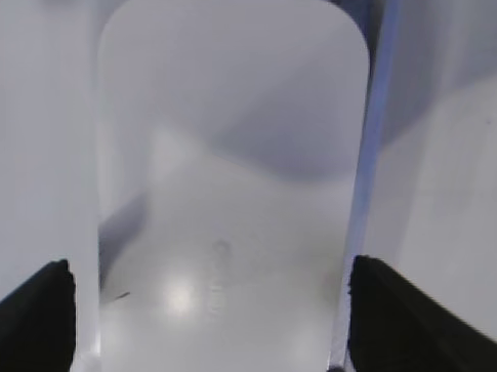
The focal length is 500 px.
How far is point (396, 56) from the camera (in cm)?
15.0
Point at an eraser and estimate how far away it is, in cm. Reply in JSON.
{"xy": [228, 214], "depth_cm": 12.4}
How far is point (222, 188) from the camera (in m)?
0.123
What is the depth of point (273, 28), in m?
0.117
